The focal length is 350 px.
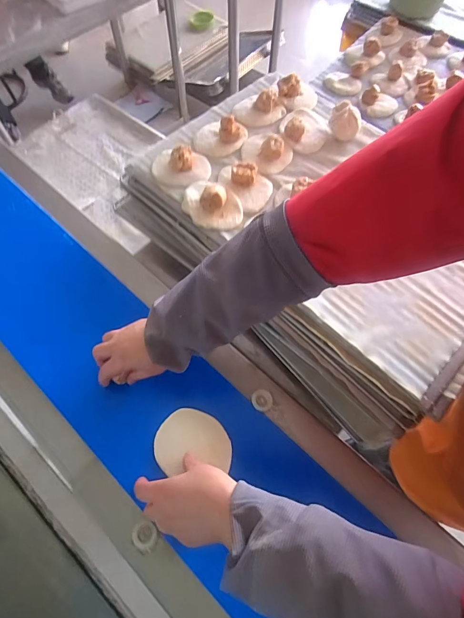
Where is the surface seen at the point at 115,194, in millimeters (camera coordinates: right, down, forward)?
(-307, -302, 916)

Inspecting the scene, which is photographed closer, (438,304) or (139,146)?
(438,304)

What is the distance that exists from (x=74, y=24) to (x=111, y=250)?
1011mm

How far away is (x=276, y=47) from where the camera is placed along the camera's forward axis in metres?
1.768

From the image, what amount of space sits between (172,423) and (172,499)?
0.374 ft

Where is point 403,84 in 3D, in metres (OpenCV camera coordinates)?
(0.410, -0.538, 0.837)

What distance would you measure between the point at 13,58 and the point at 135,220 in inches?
33.89

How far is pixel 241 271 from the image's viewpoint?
0.353m

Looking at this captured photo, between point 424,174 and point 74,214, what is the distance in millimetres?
608

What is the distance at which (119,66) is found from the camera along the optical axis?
1.995 m

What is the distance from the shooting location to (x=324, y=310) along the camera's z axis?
1.589ft

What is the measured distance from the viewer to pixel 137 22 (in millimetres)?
1982

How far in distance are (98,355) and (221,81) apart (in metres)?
1.643

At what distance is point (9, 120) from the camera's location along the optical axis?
1.832 metres

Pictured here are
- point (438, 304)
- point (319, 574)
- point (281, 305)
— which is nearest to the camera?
point (319, 574)

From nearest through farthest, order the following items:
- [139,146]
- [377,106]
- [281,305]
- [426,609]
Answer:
[426,609], [281,305], [377,106], [139,146]

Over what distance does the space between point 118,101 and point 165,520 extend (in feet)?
6.543

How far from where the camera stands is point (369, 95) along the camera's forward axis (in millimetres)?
786

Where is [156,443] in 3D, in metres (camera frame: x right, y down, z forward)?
(-0.103, 0.184, 0.479)

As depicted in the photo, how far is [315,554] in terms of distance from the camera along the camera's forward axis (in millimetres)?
295

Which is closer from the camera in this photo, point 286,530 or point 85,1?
point 286,530

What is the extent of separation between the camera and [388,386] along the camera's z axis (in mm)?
450

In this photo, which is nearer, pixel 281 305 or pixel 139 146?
pixel 281 305
